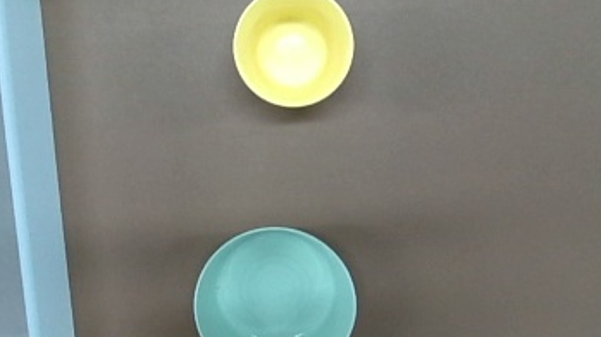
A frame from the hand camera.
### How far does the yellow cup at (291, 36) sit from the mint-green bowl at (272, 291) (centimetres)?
20.0cm

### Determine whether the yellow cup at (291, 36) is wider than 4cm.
yes

